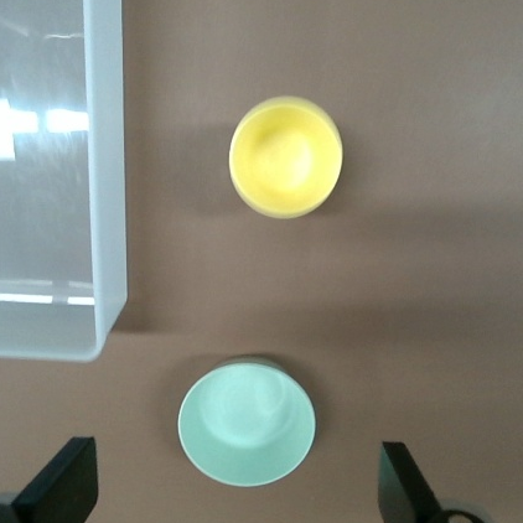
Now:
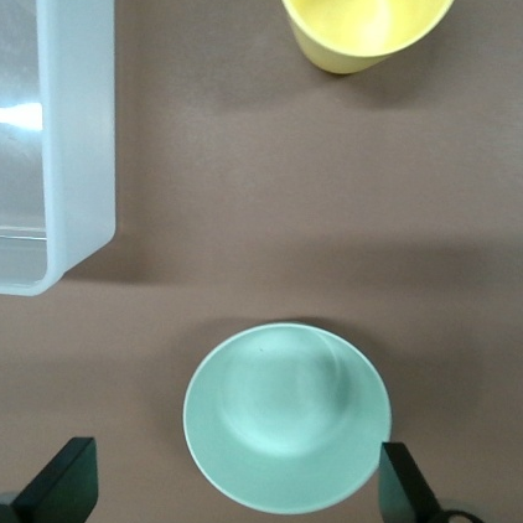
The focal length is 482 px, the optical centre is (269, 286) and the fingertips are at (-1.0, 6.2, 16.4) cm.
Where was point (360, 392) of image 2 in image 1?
[296, 406]
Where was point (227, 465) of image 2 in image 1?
[209, 456]
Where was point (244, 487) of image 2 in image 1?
[221, 470]
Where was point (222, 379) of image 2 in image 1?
[204, 398]
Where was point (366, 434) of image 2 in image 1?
[300, 433]
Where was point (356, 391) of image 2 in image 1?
[294, 405]
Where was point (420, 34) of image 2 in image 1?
[322, 197]
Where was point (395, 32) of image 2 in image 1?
[311, 183]
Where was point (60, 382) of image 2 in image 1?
[89, 401]
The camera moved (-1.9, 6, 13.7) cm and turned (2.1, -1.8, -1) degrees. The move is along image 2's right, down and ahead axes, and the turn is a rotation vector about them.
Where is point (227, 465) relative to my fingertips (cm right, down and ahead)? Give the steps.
Same point in image 1: (209, 456)
Lens distortion: small
With the camera's turn undone = (209, 456) rotated by (-2.1, 1.8, 1) degrees = (220, 475)
Disparity in y = 475 - 465 = 10 px
Pixels from centre = 475 - 286 = 189 px
Depth = (focal length * move down - pixels from centre * move ahead) / disparity = (482 * 6 - 189 * 13.7) / 10 = (2892 - 2589.3) / 10 = 302.7 / 10 = 30.3 cm
Right of the camera = (x - centre x) * depth / focal length = (227 - 269) * 30.3 / 482 = -2.6 cm
Down from the camera = (y - centre y) * depth / focal length = (465 - 286) * 30.3 / 482 = 11.3 cm
From the fingertips = (right, down, depth) - fingertips = (-2.6, 11.3, 30.3) - (-1.0, 6.2, 16.4) = (-1.6, 5.1, 13.9) cm
Between the fingers? no
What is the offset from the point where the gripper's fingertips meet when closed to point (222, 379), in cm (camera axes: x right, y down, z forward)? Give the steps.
Same point in image 1: (204, 398)
Lens distortion: small
With the camera's turn undone = (204, 398) rotated by (-2.1, 1.8, 1) degrees = (217, 415)
Disparity in y = 415 - 379 = 36 px
Pixels from centre = 415 - 286 = 129 px
Depth = (focal length * move down - pixels from centre * move ahead) / disparity = (482 * 6 - 129 * 13.7) / 36 = (2892 - 1767.3) / 36 = 1124.7 / 36 = 31.2 cm
Right of the camera = (x - centre x) * depth / focal length = (222 - 269) * 31.2 / 482 = -3.0 cm
Down from the camera = (y - centre y) * depth / focal length = (379 - 286) * 31.2 / 482 = 6.0 cm
From the fingertips = (right, down, depth) - fingertips = (-3.0, 6.0, 31.2) - (-1.0, 6.2, 16.4) = (-2.0, -0.2, 14.8) cm
Between the fingers? no
